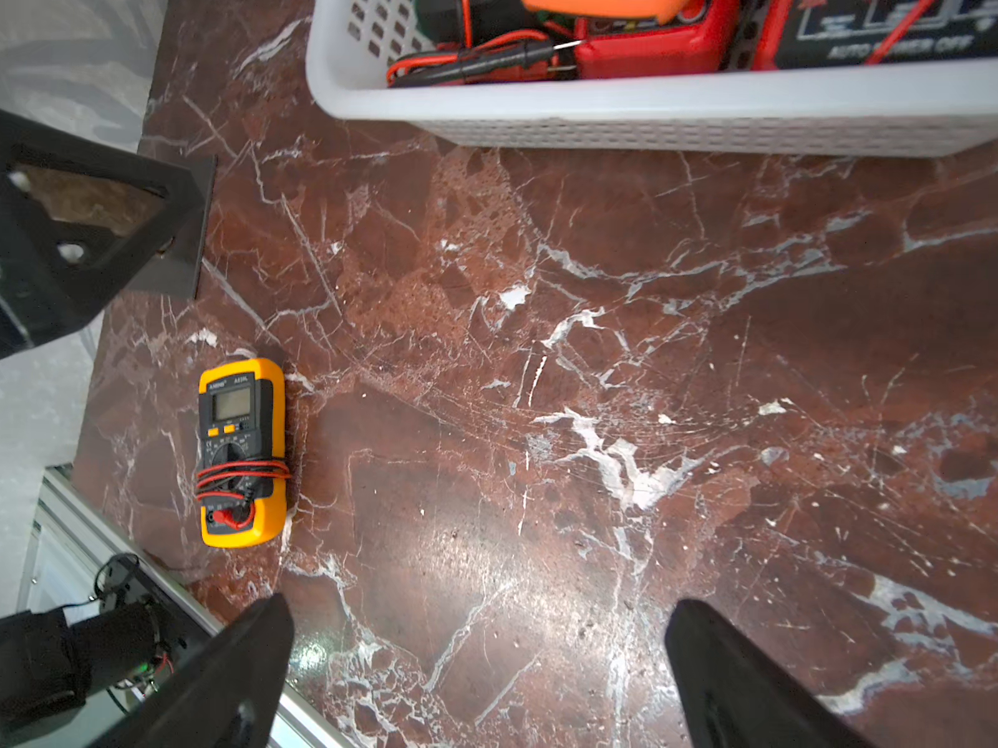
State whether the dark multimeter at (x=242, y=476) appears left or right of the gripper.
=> I'd say left.
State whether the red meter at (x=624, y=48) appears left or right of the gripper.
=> I'd say right.
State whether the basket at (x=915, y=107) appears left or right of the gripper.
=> I'd say right.
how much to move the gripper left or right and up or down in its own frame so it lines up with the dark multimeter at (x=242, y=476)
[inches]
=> It's 7.4 inches to the left and 5.1 inches down.
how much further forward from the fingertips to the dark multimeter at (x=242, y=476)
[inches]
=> Close to 8.1 inches.
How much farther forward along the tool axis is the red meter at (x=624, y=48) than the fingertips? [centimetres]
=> 19.2 centimetres in the pointing direction.
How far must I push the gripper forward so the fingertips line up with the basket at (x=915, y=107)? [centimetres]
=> That'd be 7.9 centimetres.
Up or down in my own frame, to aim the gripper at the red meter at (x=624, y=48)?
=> To aim directly at the red meter at (x=624, y=48), the end effector must shift, in its own frame, up.
